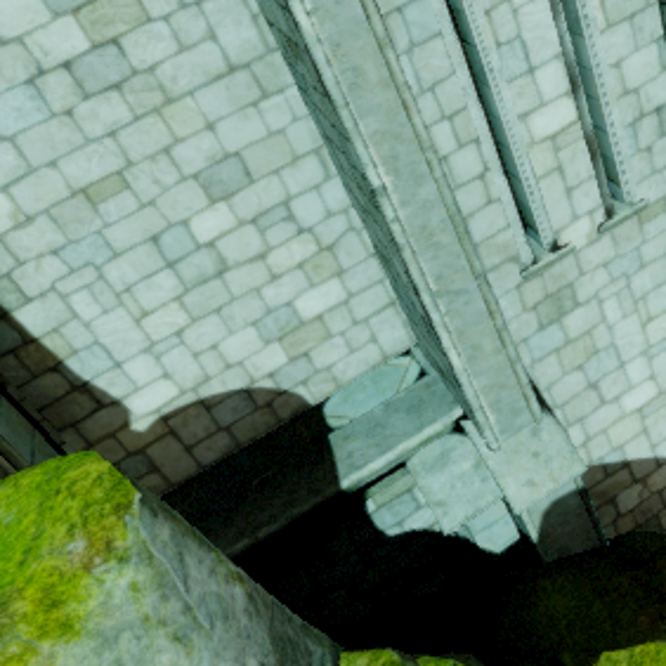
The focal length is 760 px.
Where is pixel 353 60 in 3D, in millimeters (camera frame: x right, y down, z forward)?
(145, -1896, 4986)

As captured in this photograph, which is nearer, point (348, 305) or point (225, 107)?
point (225, 107)

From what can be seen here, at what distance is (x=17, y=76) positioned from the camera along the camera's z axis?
233 inches

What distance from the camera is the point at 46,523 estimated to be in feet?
15.1

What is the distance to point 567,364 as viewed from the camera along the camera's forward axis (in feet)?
26.0

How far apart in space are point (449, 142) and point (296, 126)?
1.47 metres

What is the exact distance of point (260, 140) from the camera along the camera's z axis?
6740mm

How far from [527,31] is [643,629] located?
5188mm

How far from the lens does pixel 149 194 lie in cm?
674

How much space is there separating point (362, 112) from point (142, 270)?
113 inches

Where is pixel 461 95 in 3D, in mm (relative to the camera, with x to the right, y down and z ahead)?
(1074, -1986, 5957)

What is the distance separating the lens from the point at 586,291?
7.53 m

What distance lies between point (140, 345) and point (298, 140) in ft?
8.13

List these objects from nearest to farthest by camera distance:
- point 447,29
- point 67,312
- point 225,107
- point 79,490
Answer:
point 79,490
point 447,29
point 225,107
point 67,312

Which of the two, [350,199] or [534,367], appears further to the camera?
[534,367]

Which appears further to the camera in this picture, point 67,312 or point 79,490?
point 67,312

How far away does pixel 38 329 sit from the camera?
281 inches

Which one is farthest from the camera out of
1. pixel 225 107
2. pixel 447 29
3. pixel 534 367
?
pixel 534 367

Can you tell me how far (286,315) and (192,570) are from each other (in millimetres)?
3495

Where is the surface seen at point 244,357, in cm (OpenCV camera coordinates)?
(-86, 18, 796)

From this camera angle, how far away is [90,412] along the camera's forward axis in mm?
7767

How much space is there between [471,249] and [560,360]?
7.87 ft

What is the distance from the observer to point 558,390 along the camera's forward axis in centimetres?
805
